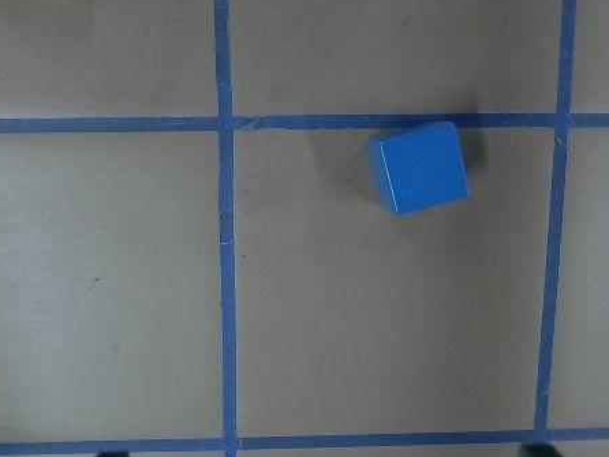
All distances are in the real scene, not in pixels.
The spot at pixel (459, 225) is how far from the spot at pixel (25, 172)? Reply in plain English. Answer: A string stretched from the spot at pixel (25, 172) to the spot at pixel (459, 225) would measure 31.1 centimetres.
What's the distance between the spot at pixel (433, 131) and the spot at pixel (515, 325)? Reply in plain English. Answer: The Euclidean distance from the spot at pixel (433, 131) to the spot at pixel (515, 325) measures 17.3 centimetres.
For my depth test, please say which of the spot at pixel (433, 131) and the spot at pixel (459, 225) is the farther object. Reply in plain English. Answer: Between the spot at pixel (459, 225) and the spot at pixel (433, 131), the one that lies farther from the camera is the spot at pixel (459, 225).
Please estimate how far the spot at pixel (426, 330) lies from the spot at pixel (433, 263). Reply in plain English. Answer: The Euclidean distance from the spot at pixel (426, 330) to the spot at pixel (433, 263) measures 5.1 centimetres.
